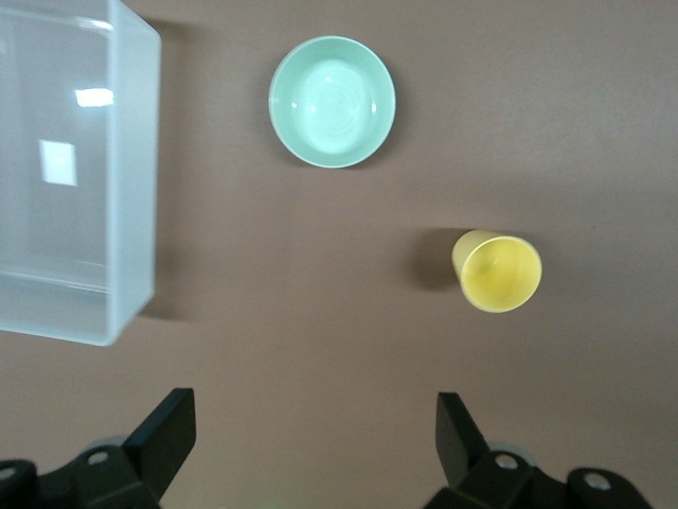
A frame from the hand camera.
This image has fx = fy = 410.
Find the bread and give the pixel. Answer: bread not found
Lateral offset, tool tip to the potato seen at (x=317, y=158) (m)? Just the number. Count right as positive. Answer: not in the image
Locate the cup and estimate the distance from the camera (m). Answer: (x=498, y=274), 0.458 meters
